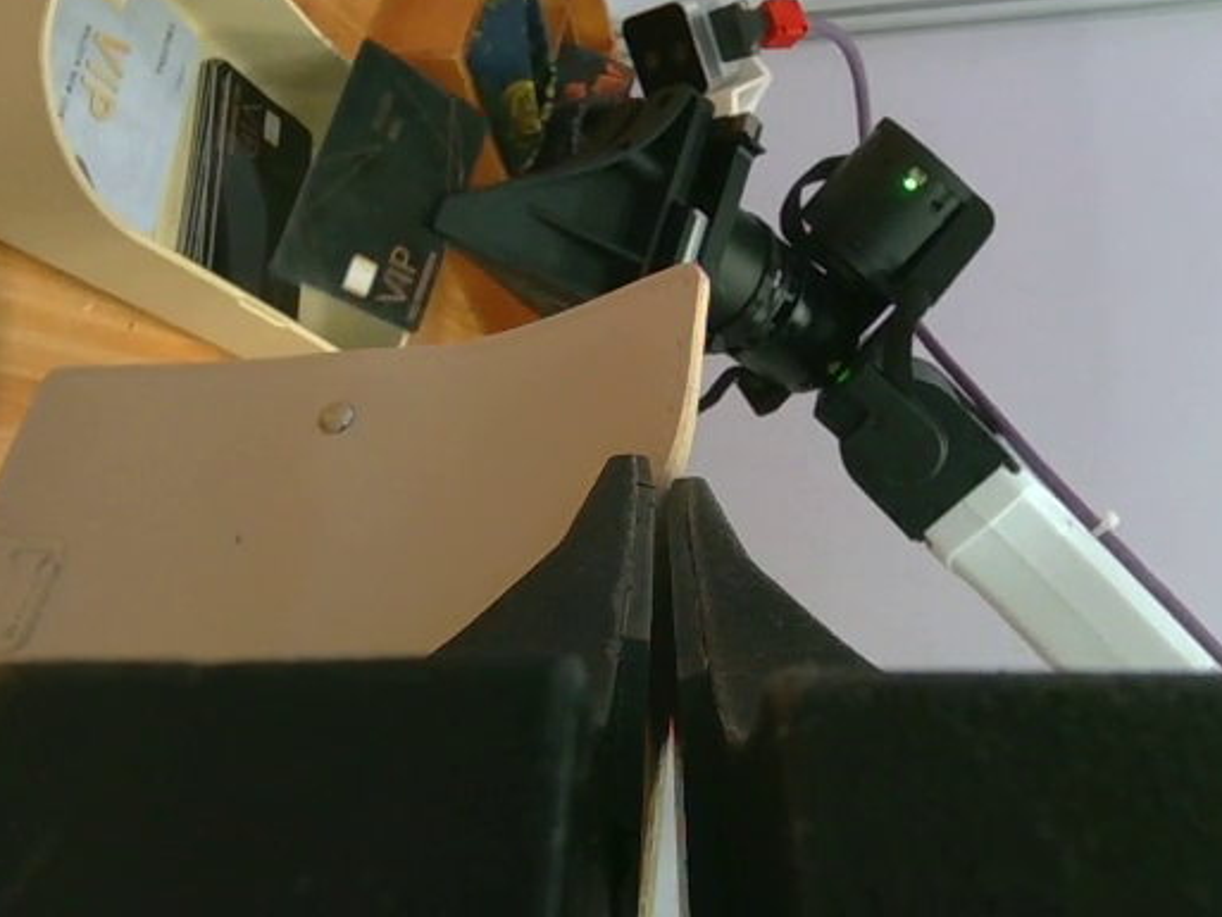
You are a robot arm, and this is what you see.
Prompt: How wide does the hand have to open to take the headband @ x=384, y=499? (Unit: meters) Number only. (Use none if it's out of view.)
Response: none

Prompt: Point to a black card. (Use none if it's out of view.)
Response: x=384, y=191

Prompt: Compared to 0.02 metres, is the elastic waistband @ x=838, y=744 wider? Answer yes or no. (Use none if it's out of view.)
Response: none

